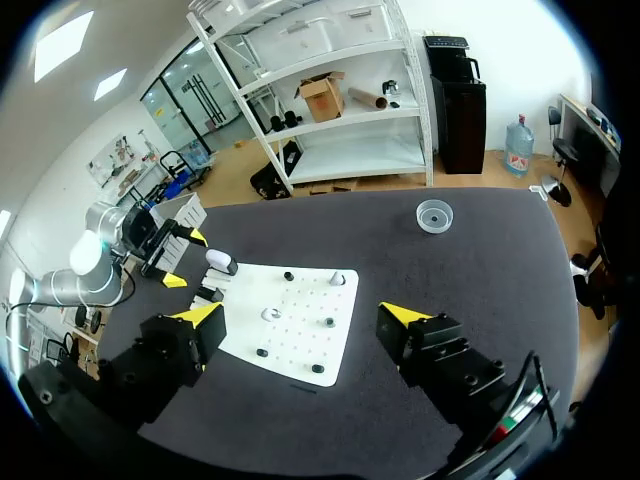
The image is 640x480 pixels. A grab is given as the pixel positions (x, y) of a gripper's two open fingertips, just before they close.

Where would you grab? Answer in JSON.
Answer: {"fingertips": [[410, 213], [458, 220]]}

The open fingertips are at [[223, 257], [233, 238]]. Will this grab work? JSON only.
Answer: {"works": false, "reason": "finger_hits_object"}

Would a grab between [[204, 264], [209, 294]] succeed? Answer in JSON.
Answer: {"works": false, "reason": "misses"}

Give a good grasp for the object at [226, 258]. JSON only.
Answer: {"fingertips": [[220, 278], [227, 250]]}

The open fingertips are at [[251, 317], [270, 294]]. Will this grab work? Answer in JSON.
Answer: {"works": false, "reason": "misses"}

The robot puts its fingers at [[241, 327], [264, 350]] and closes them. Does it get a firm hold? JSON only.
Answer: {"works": false, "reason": "misses"}

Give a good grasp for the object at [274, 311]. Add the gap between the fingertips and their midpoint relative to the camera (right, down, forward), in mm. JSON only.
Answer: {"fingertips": [[263, 328], [282, 303]], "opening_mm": 46, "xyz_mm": [-48, 116, 278]}

